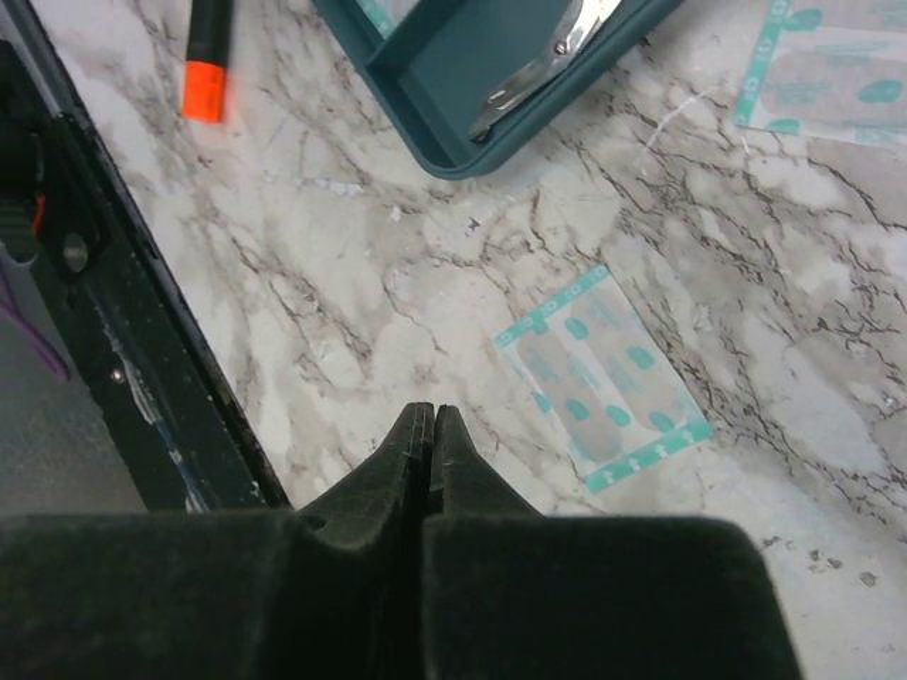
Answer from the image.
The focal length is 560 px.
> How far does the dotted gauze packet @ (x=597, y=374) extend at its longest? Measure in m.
Roughly 0.088 m
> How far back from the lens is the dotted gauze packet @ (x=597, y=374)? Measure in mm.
Roughly 258 mm
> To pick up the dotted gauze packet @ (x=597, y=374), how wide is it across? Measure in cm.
Roughly 6.1 cm
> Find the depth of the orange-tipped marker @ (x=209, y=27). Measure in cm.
Roughly 32.2 cm
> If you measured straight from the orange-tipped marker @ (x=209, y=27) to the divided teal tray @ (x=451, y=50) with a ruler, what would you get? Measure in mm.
Roughly 159 mm
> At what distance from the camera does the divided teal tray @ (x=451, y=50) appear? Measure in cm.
Roughly 26.7 cm
